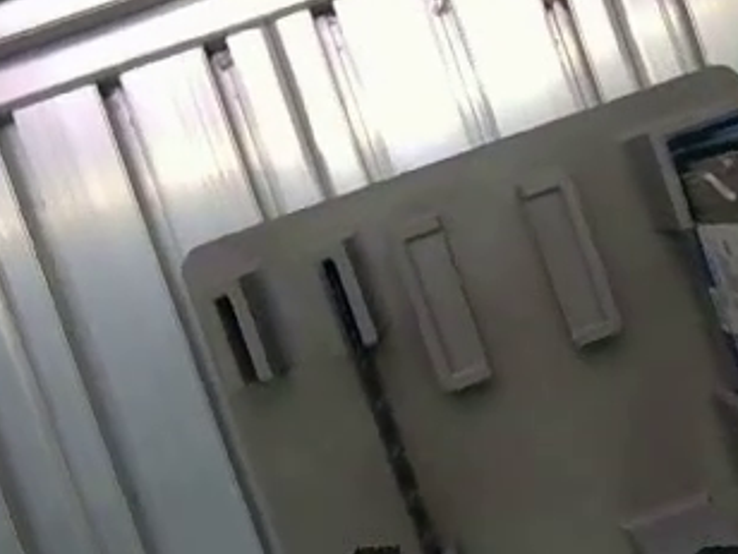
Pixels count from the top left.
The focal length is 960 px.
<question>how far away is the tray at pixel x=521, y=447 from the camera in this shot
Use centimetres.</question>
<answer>33.3</answer>
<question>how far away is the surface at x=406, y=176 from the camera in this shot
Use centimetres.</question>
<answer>33.0</answer>
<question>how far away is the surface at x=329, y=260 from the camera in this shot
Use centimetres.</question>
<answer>31.5</answer>
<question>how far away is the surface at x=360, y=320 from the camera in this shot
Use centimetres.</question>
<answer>31.1</answer>
